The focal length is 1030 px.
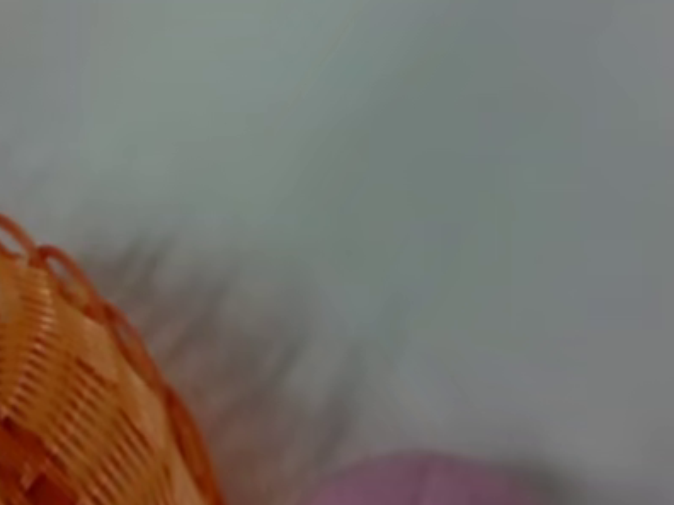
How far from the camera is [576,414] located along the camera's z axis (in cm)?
26.8

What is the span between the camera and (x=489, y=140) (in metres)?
0.304

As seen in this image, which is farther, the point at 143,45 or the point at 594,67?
the point at 143,45

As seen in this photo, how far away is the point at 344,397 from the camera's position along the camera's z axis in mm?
292

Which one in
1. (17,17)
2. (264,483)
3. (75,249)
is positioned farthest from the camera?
(17,17)

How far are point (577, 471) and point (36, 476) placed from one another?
0.522 ft

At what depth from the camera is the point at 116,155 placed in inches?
13.92

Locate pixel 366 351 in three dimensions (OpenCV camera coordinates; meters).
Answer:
(0.008, 0.028, 0.294)

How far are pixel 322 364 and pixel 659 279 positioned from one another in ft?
0.307

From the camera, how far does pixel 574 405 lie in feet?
0.882

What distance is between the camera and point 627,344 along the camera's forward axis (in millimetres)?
270

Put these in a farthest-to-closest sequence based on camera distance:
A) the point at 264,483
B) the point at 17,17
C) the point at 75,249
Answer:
1. the point at 17,17
2. the point at 75,249
3. the point at 264,483

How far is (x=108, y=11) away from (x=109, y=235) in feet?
0.309

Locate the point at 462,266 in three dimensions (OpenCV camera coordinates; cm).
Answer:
(3.5, 0.4, 29.3)

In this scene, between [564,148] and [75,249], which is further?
[75,249]

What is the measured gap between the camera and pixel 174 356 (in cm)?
31.7

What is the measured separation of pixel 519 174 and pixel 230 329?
0.318 ft

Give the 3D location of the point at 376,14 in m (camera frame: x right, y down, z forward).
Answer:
(0.013, -0.078, 0.334)

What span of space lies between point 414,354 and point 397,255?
30mm

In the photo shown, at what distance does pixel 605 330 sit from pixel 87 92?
0.663 feet

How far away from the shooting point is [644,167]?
0.284 meters

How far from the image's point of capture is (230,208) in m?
0.328

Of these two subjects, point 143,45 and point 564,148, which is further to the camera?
point 143,45
